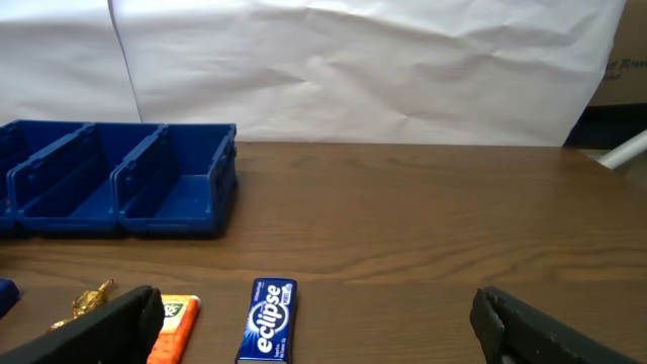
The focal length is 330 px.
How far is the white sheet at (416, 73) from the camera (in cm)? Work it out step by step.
Real size ≈ 81.3 cm
Opposite edges: (131, 73), (604, 73)
Size in the image = 604 − 131 = 473 px
Distance = focal length × real size / size in the image = 330 × 81.3 / 473 = 56.7 cm
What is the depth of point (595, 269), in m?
0.356
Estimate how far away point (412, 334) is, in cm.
27.9
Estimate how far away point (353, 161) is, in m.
0.562
